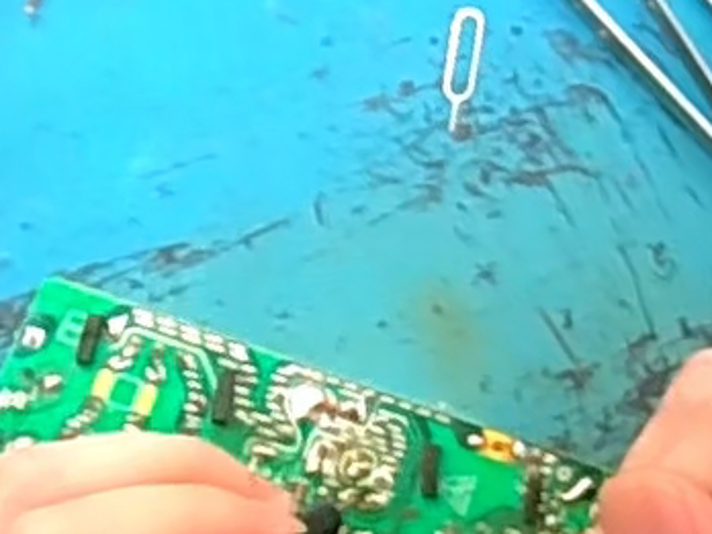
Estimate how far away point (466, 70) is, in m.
0.319
